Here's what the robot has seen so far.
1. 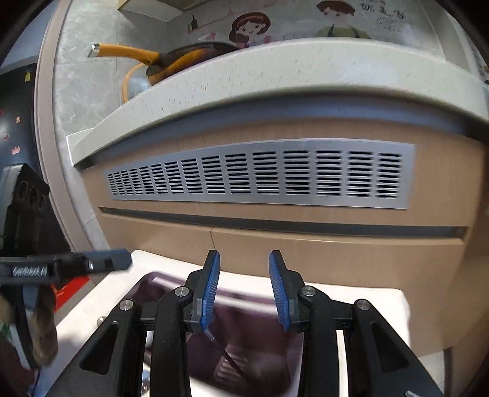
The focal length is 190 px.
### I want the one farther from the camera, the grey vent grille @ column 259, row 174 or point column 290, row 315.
the grey vent grille @ column 259, row 174

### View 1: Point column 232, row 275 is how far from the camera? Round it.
roughly 0.32 metres

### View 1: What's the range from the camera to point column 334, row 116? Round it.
roughly 0.17 metres

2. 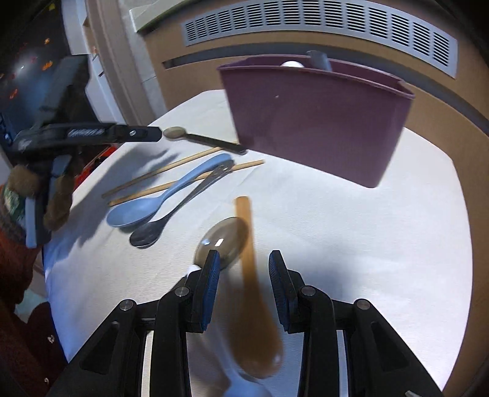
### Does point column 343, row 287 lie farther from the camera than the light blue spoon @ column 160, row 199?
no

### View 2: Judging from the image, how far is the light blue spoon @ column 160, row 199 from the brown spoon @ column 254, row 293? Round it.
roughly 0.14 metres

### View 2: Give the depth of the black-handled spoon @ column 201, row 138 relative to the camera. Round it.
roughly 0.25 metres

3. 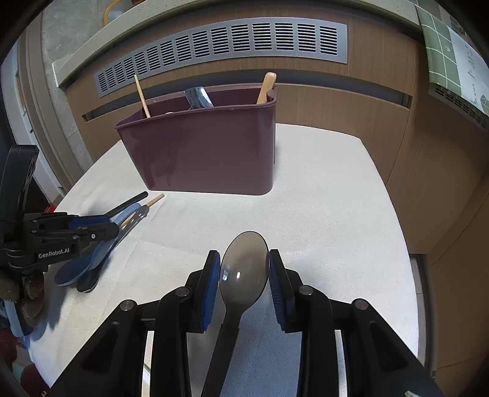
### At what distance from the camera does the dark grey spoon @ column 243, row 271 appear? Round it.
roughly 0.12 metres

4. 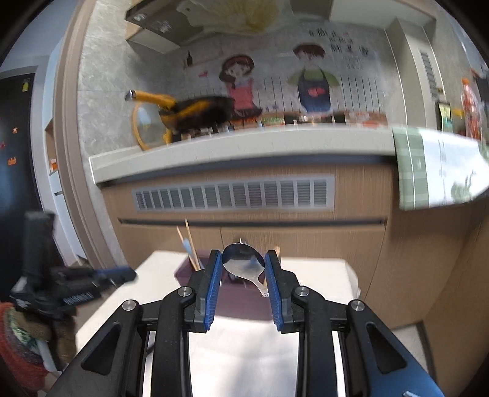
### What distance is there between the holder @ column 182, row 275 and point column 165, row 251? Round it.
roughly 0.29 metres

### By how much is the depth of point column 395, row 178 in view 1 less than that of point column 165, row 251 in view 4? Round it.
0.43 metres

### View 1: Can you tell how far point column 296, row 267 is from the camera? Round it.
roughly 0.27 metres

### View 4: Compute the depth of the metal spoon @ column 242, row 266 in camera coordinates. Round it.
roughly 0.13 metres

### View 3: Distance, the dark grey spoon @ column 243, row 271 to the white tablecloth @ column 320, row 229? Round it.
roughly 0.09 metres

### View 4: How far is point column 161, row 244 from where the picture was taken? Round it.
roughly 0.59 metres

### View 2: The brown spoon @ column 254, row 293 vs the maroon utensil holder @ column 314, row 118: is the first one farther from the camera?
no

